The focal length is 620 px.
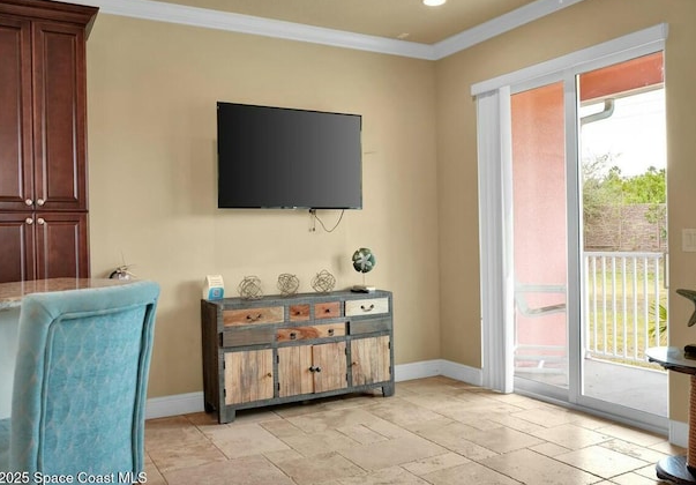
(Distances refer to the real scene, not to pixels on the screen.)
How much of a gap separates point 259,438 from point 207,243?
1425 millimetres

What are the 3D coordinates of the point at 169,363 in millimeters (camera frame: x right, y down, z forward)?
(-1232, 831, 4251)

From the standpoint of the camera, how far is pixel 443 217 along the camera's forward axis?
530cm

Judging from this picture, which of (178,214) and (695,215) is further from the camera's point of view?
(178,214)

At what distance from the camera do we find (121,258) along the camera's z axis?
13.4ft

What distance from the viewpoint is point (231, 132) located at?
426cm

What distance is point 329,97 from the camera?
487 cm

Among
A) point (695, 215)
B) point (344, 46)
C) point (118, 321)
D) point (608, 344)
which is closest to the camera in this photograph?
point (118, 321)

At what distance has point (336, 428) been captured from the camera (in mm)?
3887

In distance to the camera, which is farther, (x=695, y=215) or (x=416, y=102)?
(x=416, y=102)

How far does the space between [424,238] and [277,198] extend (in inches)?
57.9

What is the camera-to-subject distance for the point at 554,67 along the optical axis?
166 inches

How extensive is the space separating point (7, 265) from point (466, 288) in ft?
10.9

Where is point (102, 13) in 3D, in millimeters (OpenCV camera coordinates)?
(-1601, -1493, 4028)

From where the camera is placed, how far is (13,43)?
3.31 m

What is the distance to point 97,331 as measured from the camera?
1.56 meters

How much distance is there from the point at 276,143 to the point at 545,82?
197cm

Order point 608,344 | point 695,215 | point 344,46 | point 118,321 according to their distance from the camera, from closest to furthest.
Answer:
1. point 118,321
2. point 695,215
3. point 608,344
4. point 344,46

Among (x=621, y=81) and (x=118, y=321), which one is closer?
(x=118, y=321)

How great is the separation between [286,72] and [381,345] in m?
2.19

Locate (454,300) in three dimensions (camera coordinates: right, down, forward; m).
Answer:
(0.90, 0.49, 5.21)

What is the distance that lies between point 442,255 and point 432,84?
4.90 ft

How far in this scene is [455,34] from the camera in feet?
16.2
